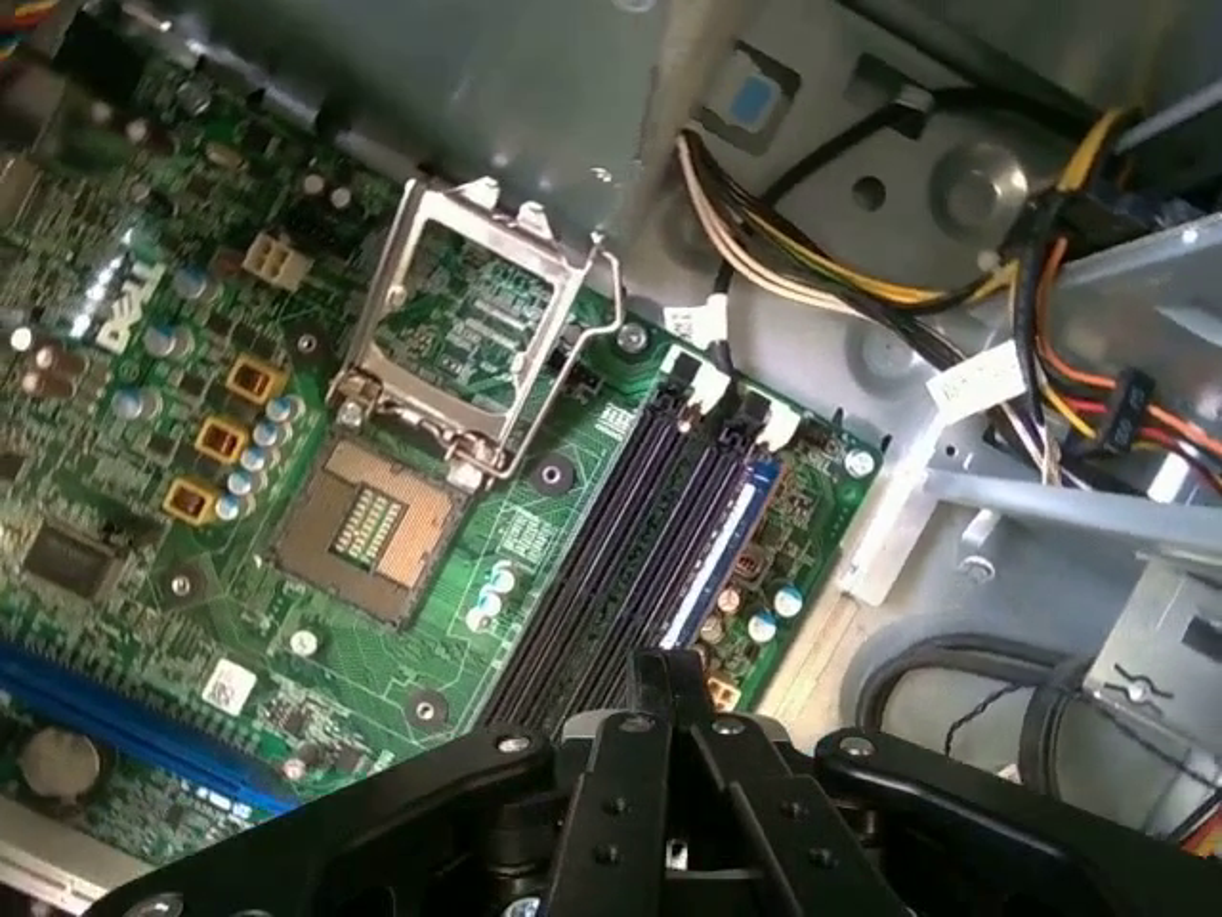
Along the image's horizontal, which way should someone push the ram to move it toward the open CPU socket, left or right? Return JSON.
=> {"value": "left"}
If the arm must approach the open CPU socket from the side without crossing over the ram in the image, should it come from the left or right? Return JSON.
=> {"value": "left"}
